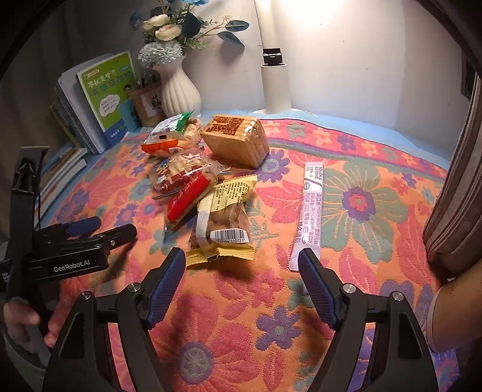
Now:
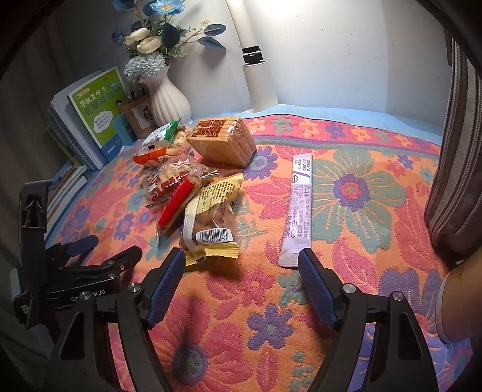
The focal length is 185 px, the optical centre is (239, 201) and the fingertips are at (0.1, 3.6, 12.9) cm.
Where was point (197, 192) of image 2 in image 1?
[211, 189]
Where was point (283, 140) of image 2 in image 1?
[296, 145]
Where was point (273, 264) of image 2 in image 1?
[283, 268]
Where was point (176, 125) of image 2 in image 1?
[188, 117]
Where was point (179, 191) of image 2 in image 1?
[193, 187]
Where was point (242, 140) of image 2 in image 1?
[259, 141]
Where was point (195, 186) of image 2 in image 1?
[210, 183]
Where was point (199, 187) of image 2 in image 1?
[214, 185]
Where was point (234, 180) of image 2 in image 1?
[248, 180]
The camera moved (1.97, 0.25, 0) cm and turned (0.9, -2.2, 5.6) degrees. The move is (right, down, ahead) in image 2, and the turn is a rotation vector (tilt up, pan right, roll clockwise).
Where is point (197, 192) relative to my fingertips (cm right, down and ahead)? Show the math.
In image 1: (211, 189)
Lens distortion: small
Without the rotation = (211, 189) rotated by (-0.9, 2.2, -5.6) degrees = (217, 194)
Parallax in x = 217 - 197 = 20 px
Pixels from centre = 217 - 239 = -22 px
Depth = (focal length × move right - pixels from centre × move ahead) / parallax = (185 × 1.97 - (-22) × 0) / 20 = (364.45 - 0) / 20 = 364.45 / 20 = 18.2 cm
Right of the camera = (x - centre x) × depth / focal length = (197 - 239) × 18.2 / 185 = -4.1 cm
Down from the camera = (y - centre y) × depth / focal length = (192 - 201) × 18.2 / 185 = -0.9 cm
From the fingertips = (right, down, depth) - fingertips = (-4.1, -0.9, 18.2) - (0.1, 3.6, 12.9) = (-4.2, -4.5, 5.3) cm
Would the fingertips close on that exact spot? no
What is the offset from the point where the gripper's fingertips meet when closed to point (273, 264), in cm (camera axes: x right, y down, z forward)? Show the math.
In image 1: (283, 268)
Lens distortion: too large to triangulate
Estimated depth ≈ 13.9 cm
Right of the camera ≈ 2.7 cm
Down from the camera ≈ 5.0 cm
From the fingertips = (right, down, depth) - fingertips = (2.7, 5.0, 13.9) - (0.1, 3.6, 12.9) = (2.6, 1.4, 1.0) cm
Would the fingertips close on that exact spot? maybe
